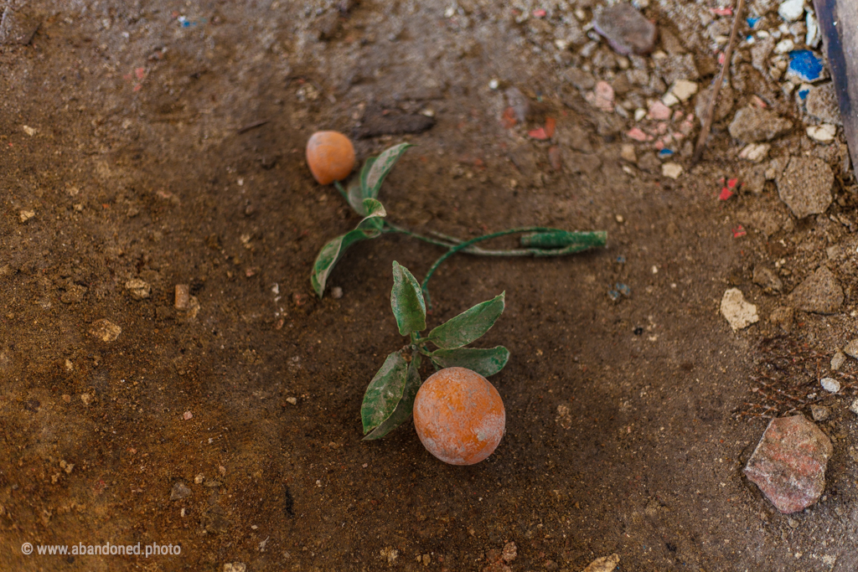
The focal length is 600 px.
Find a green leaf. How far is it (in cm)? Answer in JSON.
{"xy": [345, 243], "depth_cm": 26.8}
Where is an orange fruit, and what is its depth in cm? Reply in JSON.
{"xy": [459, 416], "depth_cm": 21.6}
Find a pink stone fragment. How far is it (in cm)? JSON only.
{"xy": [790, 463], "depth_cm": 24.8}
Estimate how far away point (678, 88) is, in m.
0.330
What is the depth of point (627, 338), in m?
0.278
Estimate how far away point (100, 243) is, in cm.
26.9
